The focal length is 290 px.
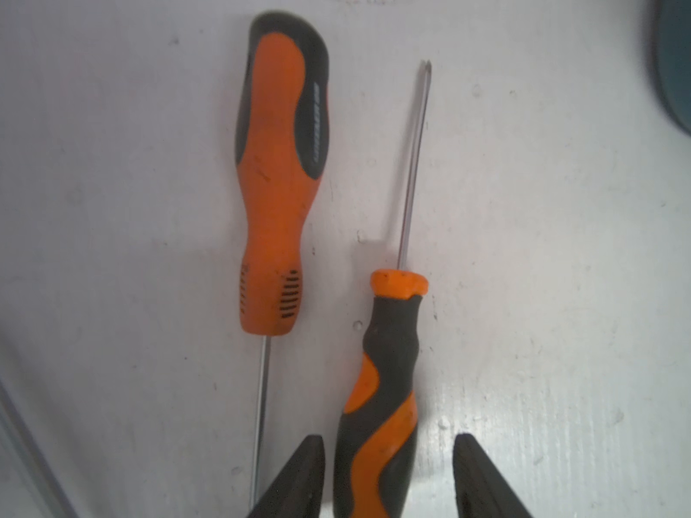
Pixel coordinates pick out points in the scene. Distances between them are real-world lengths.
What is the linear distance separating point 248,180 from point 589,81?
135 mm

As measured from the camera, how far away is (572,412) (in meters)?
0.105

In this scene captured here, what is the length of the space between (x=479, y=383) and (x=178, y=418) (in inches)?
4.10

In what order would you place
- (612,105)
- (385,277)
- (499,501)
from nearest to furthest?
(499,501) → (385,277) → (612,105)

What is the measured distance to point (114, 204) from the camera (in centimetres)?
9.8

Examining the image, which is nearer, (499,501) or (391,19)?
(499,501)

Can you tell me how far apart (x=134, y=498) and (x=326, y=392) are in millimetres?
65

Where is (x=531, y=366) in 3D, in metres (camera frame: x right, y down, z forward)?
(0.072, 0.039, 0.105)

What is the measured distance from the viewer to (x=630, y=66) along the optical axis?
0.368 ft

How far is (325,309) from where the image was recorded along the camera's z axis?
0.100 metres

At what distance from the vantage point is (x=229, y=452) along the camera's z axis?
0.096 metres

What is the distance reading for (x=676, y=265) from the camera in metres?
0.111

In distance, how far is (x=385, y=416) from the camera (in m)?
0.090

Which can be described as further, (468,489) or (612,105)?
(612,105)

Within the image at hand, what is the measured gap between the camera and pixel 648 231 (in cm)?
11.1

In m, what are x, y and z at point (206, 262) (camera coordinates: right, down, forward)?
(-0.045, 0.002, 0.099)

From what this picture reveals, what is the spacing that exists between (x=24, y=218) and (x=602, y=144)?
0.203m

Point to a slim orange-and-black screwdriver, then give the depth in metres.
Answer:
(384,394), 0.092 metres
